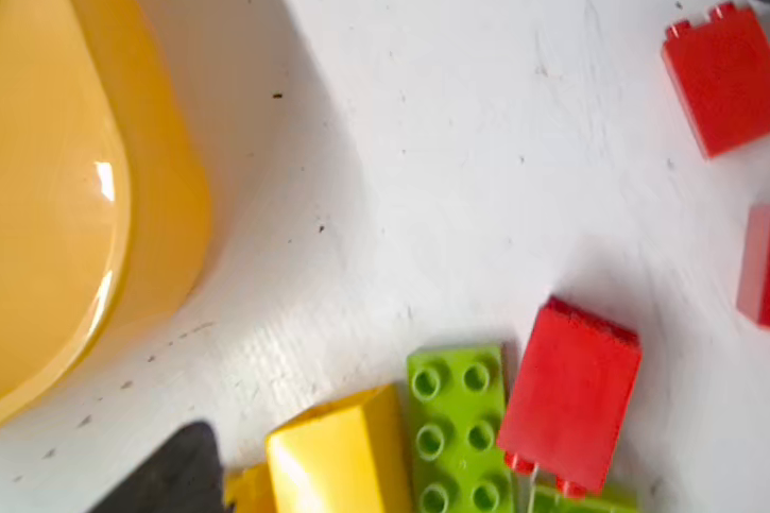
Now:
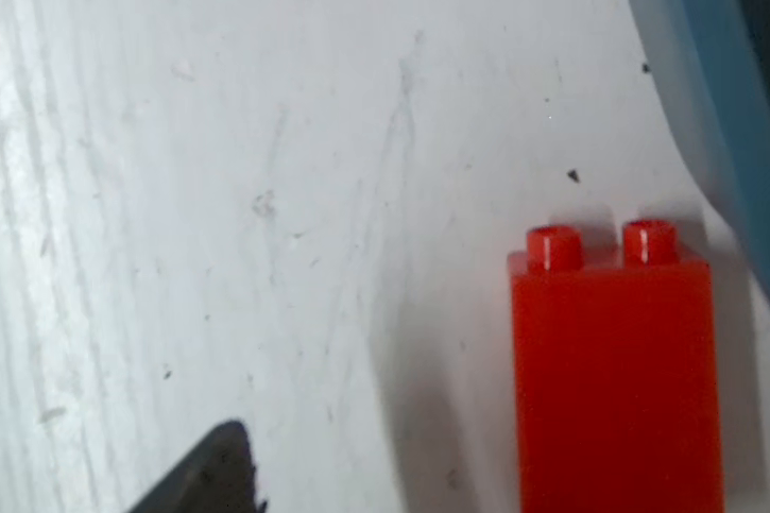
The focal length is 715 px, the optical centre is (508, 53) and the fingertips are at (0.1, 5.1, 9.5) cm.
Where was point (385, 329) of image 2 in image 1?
[613, 105]
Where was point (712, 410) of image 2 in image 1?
out of view
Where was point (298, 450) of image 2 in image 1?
[592, 174]
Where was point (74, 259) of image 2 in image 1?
[465, 123]
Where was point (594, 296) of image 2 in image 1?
[702, 39]
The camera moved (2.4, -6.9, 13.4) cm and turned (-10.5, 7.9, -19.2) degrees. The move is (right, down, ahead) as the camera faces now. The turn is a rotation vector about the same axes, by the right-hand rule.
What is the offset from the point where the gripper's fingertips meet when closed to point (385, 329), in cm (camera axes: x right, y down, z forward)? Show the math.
Same point in image 1: (613, 105)
Lens distortion: small
Without the rotation = (613, 105) rotated by (10.5, -7.9, 19.2) degrees = (514, -9)
Shift in y = -9 - 329 = -338 px
Pixels from centre = -9 - 53 = -62 px
Depth = (focal length * move down - pixels from centre * move ahead) / shift = (715 * (-6.9) - (-62) * 13.4) / (-338) = (-4933.5 - (-830.8)) / (-338) = -4102.7 / (-338) = 12.1 cm
Right of the camera: about -2.1 cm
Down from the camera: about 4.4 cm
Offset = (right, down, depth) - fingertips = (-2.1, 4.4, 12.1) - (0.1, 5.1, 9.5) = (-2.2, -0.7, 2.6) cm
Would closing now pinch that exact spot? no
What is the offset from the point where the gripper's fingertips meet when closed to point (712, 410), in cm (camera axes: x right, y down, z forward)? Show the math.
Same point in image 1: out of view, so can't triangulate
Depth: about 11.6 cm
Right of the camera: about 3.3 cm
Down from the camera: about 5.4 cm
Offset = (right, down, depth) - fingertips = (3.3, 5.4, 11.6) - (0.1, 5.1, 9.5) = (3.2, 0.3, 2.1) cm
Would closing now pinch that exact spot? no
